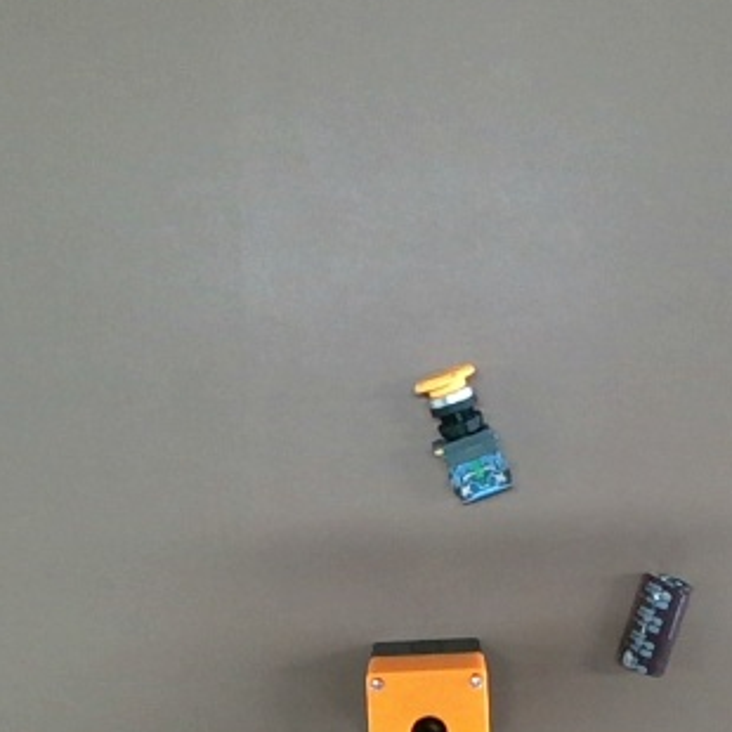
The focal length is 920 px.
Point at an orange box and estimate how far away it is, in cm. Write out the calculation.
Pixel: (426, 688)
Endpoints: (370, 720), (488, 715)
Apparent span = √((488 - 370)² + (720 - 715)²) = 118 px
Actual span ≈ 7.0 cm
Depth = focal length · actual span / apparent span = 920 · 7.0 / 118 = 54.6 cm
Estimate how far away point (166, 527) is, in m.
0.583
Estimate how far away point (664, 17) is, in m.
0.541
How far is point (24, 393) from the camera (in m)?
0.567
